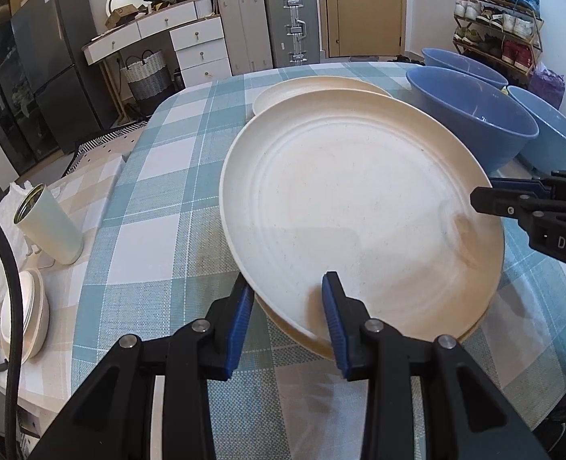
Given the spot at (310, 325) and the spot at (210, 167), the farther one from the lens is the spot at (210, 167).
In this image, the depth of the spot at (278, 90) is roughly 413 mm.
The range from the camera to the spot at (248, 49) is 1702 mm.
The range from the camera to the spot at (340, 213) is 163 mm.
